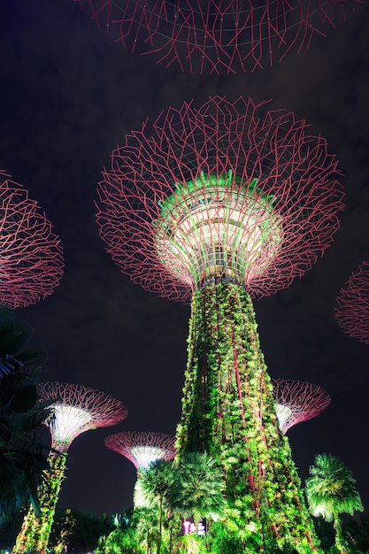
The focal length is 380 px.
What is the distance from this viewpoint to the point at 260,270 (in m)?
24.6

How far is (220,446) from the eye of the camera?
16.1 meters

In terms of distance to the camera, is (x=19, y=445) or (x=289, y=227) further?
(x=289, y=227)

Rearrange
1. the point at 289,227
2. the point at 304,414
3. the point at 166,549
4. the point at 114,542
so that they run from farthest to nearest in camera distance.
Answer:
the point at 304,414 > the point at 289,227 > the point at 114,542 > the point at 166,549

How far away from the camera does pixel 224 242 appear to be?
2214cm

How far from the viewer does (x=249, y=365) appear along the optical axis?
18375 millimetres

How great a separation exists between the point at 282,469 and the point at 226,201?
13.4 meters

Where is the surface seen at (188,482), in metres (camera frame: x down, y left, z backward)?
(7.77, -0.17, -14.36)

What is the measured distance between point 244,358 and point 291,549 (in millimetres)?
7633

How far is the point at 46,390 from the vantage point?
32.2 m

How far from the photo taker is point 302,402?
33594 millimetres

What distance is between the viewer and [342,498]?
2205 centimetres

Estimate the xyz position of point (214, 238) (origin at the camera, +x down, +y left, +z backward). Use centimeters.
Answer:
(-229, -179, -2266)

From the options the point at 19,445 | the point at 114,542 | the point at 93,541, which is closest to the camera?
the point at 19,445

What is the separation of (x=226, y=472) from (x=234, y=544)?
2.45 meters

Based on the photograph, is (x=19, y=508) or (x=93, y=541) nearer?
(x=19, y=508)

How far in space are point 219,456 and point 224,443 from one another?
0.54 metres

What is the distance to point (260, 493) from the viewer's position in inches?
587

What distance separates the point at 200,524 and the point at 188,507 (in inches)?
204

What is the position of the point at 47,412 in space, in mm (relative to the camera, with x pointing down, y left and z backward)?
(2705, 2731, -7570)

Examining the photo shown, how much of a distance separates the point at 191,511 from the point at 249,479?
2699 millimetres

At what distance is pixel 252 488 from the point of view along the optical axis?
49.2 ft

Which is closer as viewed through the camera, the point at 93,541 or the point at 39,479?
the point at 39,479
